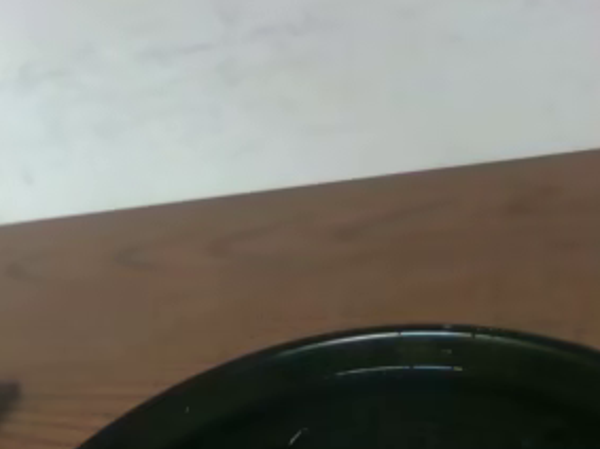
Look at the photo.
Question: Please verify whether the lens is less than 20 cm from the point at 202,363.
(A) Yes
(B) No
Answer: (B) No

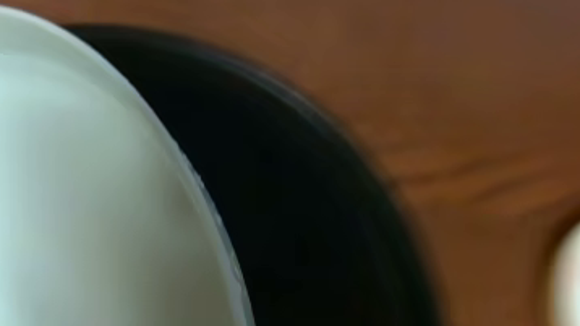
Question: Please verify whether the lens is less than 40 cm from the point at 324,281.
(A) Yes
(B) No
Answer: (A) Yes

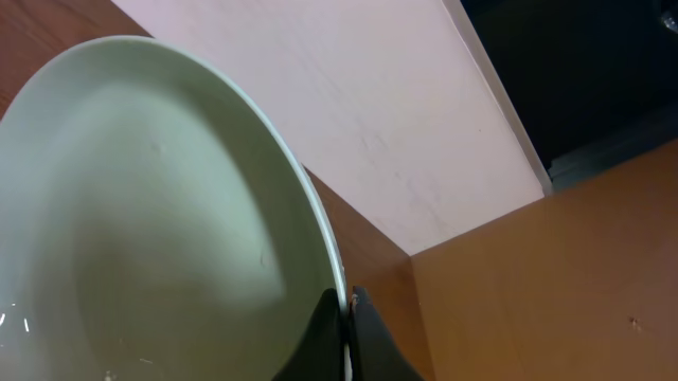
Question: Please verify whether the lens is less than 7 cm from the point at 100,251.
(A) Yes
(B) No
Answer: (B) No

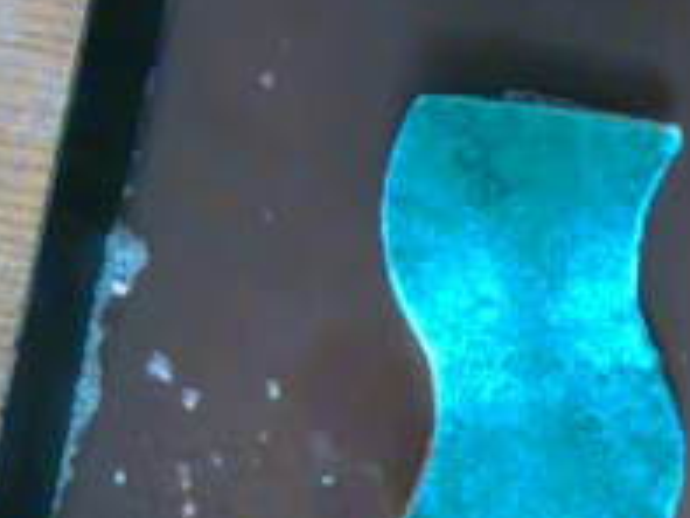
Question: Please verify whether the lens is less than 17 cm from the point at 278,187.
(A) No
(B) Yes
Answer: (A) No

